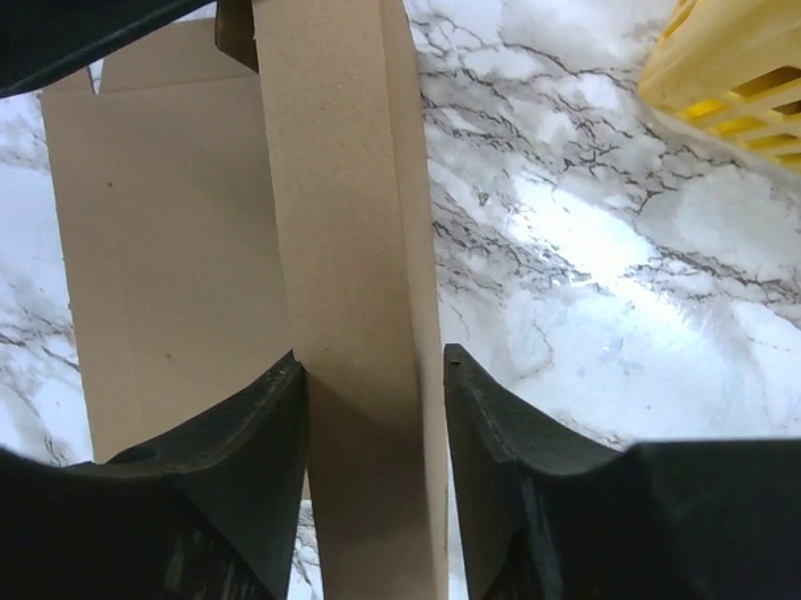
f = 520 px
Compared with the jaws, the yellow basket at (730, 70) is off to the right.
